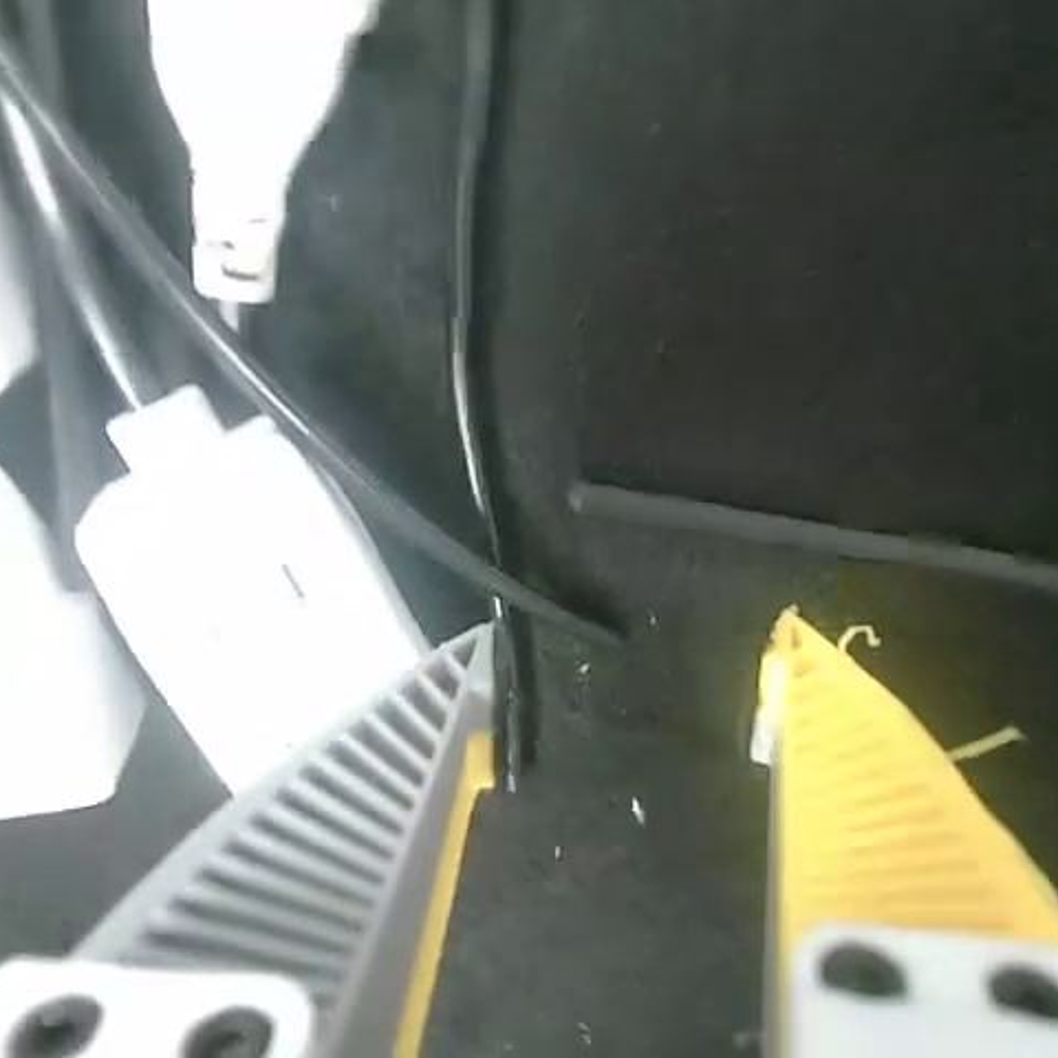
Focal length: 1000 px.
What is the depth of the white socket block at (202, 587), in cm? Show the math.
Physical size ≈ 3.5 cm
Edge pixels: (128, 640), (334, 496)
Size in pixels = √((334 - 128)² + (640 - 496)²) = 251 px
Depth = focal length · physical size / size in pixels = 1000 · 3.5 / 251 = 13.9 cm
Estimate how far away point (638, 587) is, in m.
0.15
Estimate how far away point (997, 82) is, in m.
0.13
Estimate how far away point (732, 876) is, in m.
0.17
